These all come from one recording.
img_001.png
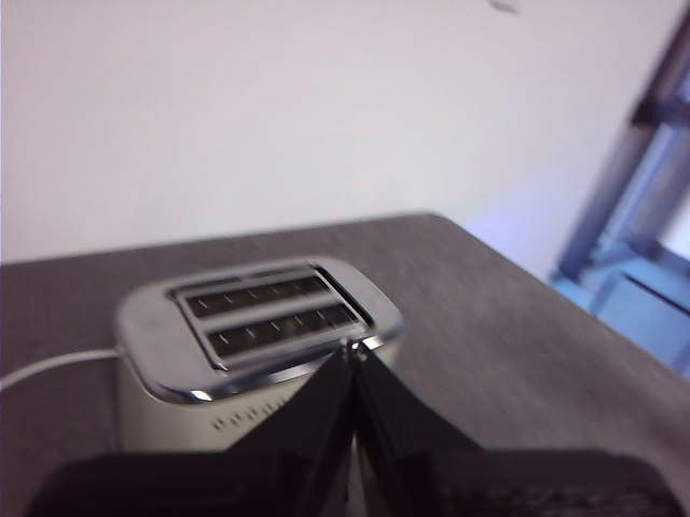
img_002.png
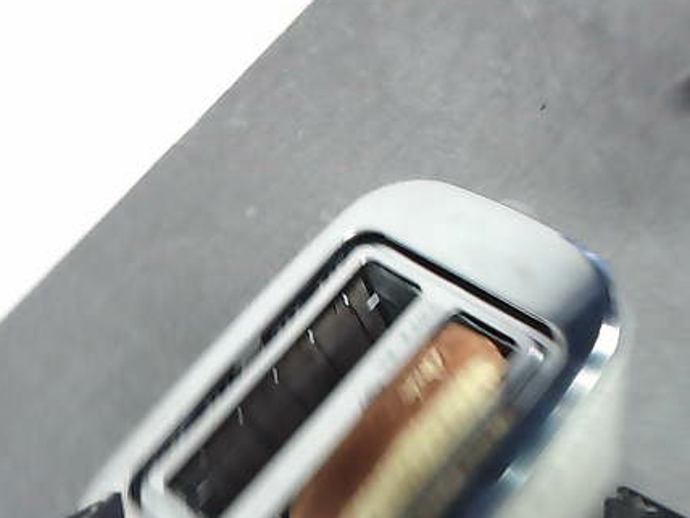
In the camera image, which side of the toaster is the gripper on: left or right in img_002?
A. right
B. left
B.

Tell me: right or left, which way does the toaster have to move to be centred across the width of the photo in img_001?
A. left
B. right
B.

